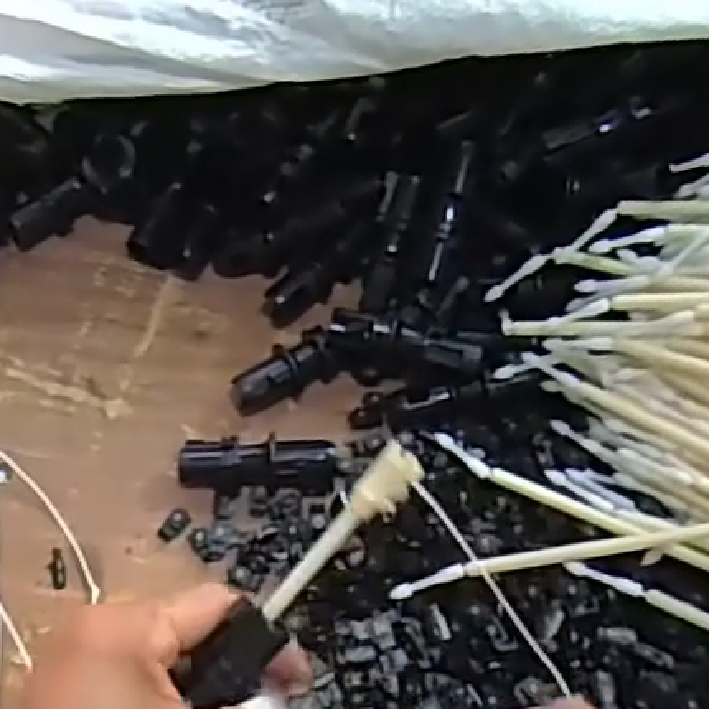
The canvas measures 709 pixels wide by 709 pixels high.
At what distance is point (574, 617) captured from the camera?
1.324ft

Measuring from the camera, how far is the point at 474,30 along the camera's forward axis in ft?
1.271

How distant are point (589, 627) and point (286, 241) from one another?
217mm

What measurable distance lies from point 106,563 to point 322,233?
0.588 feet

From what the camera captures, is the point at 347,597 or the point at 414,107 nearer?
the point at 347,597

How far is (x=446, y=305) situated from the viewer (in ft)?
1.514

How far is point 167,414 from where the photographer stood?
0.450 metres

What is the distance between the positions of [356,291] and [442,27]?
0.142 meters

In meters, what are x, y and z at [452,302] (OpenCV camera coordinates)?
(0.045, -0.024, 0.461)

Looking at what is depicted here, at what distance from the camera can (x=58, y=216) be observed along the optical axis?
478 millimetres

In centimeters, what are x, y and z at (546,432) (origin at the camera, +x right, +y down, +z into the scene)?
(8.4, 3.4, 43.9)

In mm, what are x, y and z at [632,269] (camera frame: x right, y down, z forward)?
(117, -36, 426)

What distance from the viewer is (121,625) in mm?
299

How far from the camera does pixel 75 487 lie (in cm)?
43.0

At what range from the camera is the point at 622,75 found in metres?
0.444

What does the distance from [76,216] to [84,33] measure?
111mm

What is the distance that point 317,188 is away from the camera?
1.537 feet

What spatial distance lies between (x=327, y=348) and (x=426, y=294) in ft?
0.181

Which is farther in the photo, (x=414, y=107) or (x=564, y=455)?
(x=414, y=107)

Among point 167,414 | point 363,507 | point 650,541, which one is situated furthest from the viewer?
point 167,414

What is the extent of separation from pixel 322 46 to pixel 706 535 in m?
0.246

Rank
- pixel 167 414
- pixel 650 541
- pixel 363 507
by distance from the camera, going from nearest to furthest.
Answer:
pixel 363 507 → pixel 650 541 → pixel 167 414

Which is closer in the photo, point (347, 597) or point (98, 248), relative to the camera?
point (347, 597)
